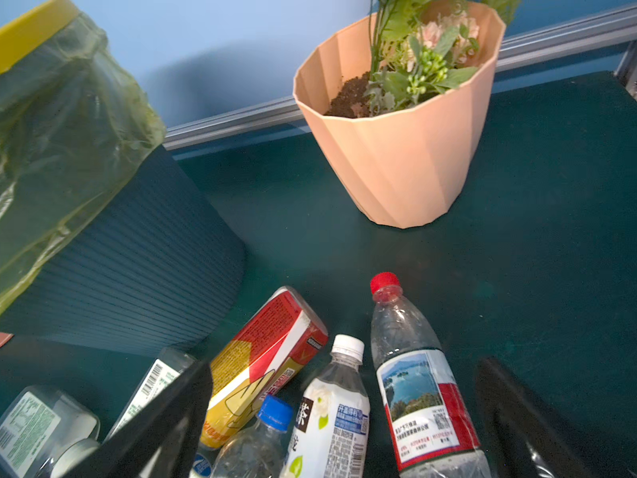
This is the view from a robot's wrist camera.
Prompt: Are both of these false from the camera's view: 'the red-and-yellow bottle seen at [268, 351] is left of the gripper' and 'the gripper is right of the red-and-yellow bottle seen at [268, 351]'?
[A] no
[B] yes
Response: [A]

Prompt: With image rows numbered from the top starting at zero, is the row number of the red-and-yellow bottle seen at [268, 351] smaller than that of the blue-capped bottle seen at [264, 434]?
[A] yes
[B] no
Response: [A]

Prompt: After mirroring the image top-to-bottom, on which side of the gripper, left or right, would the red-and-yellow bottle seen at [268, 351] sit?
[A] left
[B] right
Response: [A]

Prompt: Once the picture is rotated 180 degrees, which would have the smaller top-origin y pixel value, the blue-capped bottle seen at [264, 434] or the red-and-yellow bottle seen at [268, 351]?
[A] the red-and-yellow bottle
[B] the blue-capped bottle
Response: [B]

